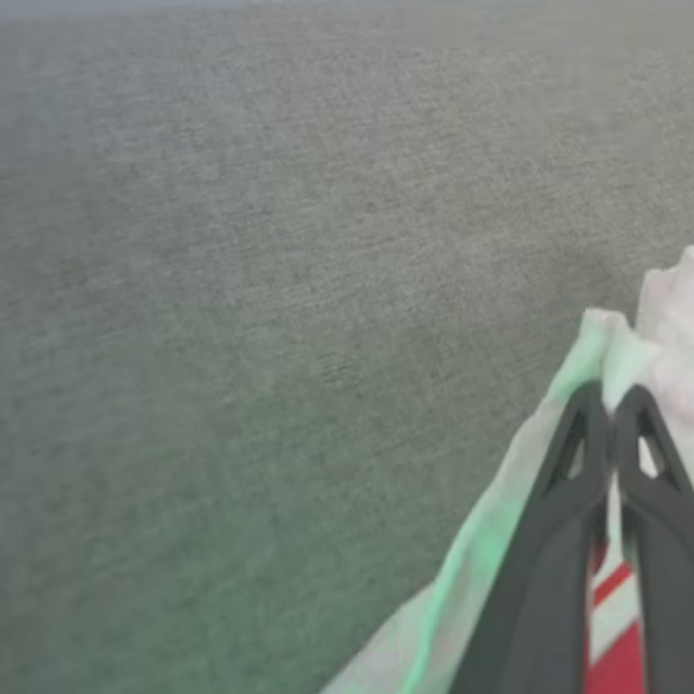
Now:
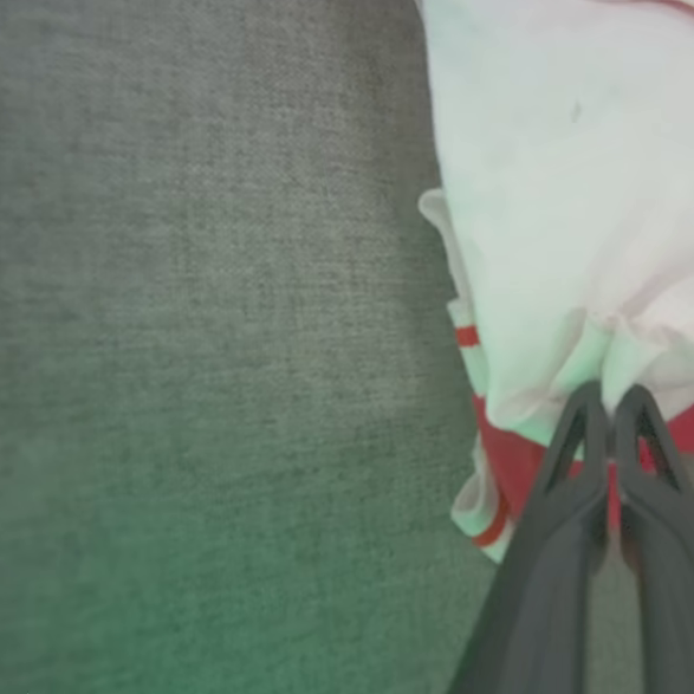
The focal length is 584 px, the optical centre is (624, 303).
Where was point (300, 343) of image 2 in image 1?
out of view
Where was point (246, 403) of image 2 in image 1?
out of view
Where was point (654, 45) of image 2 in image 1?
out of view
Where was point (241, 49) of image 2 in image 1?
out of view
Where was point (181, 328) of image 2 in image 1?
out of view
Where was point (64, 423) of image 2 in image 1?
out of view
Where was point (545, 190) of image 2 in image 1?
out of view
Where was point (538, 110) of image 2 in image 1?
out of view
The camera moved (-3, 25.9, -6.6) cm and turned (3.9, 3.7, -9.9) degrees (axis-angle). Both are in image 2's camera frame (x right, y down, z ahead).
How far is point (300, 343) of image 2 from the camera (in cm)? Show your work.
Same point in image 1: out of view, so can't triangulate
Estimated depth ~ 11.6 cm
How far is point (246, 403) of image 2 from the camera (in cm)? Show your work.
Same point in image 1: out of view, so can't triangulate
Estimated depth ~ 10.9 cm
